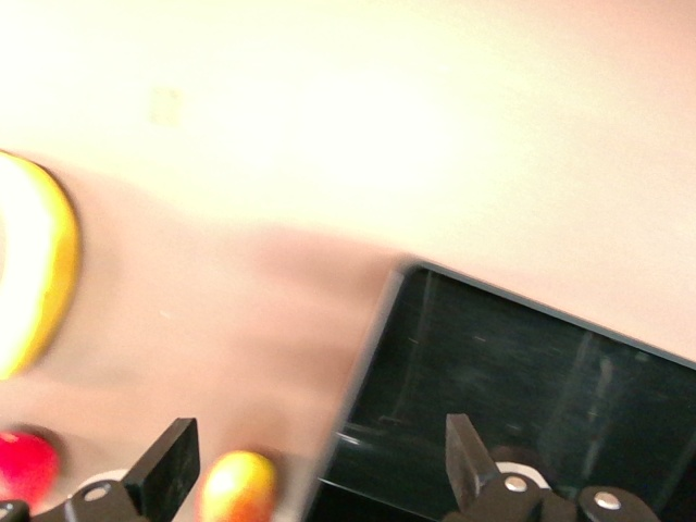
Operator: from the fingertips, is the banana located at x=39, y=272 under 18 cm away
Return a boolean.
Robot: False
